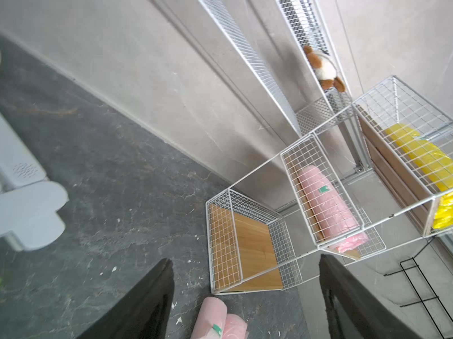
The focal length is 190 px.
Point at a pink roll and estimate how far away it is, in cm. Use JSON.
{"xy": [209, 326], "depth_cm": 29.8}
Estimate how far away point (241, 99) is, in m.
0.482
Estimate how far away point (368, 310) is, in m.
0.062
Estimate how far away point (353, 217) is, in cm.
31.8
